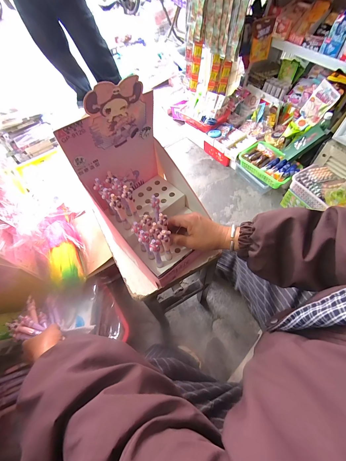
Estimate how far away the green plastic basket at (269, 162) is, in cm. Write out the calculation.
Edges: (245, 150), (288, 181)
Real size ≈ 27.7 cm
Size in the image = √((288 − 245)² + (181 − 150)²) = 53 px
Focal length ≈ 210 px
Depth = focal length × real size / size in the image = 210 × 27.7 / 53 = 109.8 cm
